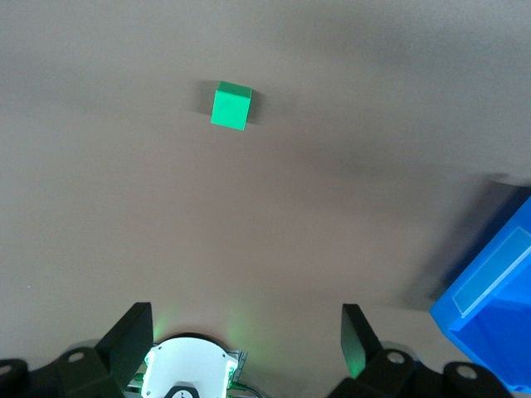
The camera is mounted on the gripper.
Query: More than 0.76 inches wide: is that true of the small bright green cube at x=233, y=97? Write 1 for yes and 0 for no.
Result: 1
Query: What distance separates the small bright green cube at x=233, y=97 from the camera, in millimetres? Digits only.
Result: 315
